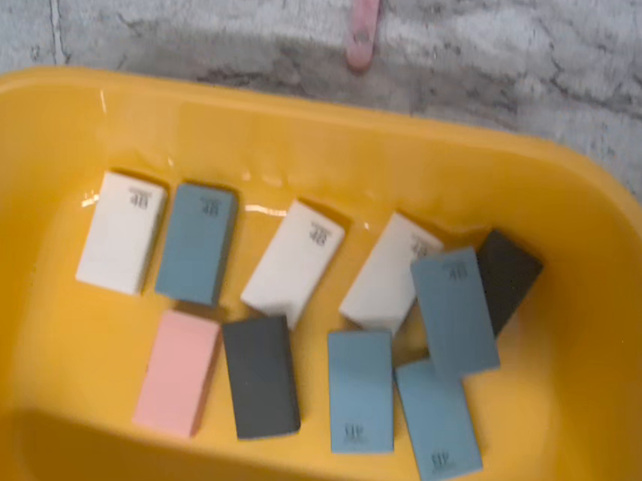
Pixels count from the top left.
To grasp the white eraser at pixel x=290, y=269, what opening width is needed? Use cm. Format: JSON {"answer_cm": 2.5}
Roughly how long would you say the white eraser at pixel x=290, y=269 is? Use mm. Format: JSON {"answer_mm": 44}
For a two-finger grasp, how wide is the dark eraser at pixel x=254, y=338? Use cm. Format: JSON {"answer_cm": 2.5}
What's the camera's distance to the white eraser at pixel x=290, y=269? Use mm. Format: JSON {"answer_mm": 205}
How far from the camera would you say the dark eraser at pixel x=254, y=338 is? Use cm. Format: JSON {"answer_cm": 19.7}
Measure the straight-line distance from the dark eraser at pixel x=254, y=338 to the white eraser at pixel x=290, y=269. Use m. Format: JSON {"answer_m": 0.030}
